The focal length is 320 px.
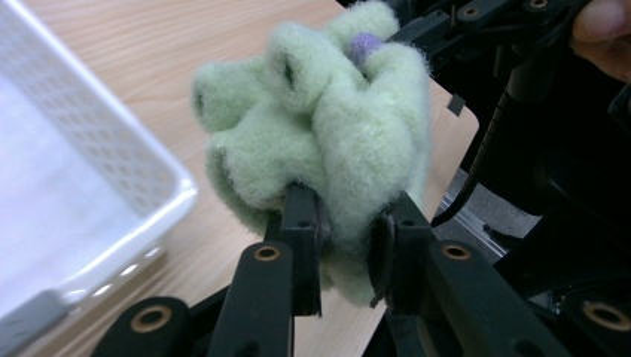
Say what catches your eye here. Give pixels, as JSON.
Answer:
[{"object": "felt", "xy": [328, 142]}]

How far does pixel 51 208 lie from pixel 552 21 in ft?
0.91

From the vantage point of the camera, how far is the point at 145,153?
15.6 centimetres

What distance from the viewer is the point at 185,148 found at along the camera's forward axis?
9.99 inches

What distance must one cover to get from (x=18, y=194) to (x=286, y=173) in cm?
19.9

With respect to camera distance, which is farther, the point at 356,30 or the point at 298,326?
the point at 298,326

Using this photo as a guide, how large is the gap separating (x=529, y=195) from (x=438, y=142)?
1.02 metres

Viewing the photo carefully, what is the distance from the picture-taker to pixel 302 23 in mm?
415

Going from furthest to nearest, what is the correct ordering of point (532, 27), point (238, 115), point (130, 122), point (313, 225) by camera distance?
point (130, 122) > point (532, 27) > point (238, 115) > point (313, 225)

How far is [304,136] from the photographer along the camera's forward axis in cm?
8.6

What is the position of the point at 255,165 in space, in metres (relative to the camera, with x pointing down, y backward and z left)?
(-0.004, -0.088, 0.016)

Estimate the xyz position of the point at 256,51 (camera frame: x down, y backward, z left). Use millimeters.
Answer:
(-138, -349, 64)

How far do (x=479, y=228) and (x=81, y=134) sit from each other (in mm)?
1372

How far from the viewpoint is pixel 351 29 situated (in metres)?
0.13

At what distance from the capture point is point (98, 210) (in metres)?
0.20

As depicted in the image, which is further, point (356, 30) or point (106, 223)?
point (106, 223)

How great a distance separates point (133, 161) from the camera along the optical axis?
0.17 metres

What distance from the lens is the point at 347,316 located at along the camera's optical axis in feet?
0.76
